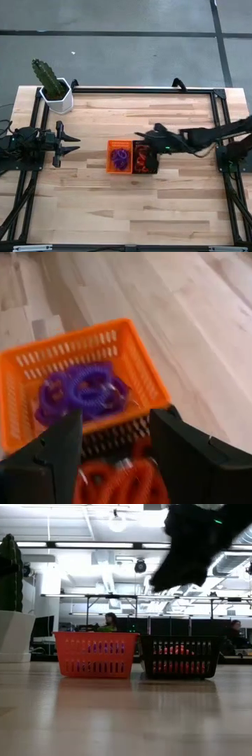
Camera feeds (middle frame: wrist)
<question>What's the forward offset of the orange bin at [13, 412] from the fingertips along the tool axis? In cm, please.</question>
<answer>10.9 centimeters</answer>
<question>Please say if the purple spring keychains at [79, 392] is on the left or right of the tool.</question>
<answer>Left</answer>
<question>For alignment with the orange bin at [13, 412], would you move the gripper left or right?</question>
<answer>Left</answer>
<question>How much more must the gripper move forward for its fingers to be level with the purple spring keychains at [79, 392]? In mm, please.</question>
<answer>124 millimeters</answer>
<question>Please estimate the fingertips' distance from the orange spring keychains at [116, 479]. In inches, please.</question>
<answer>4.3 inches</answer>
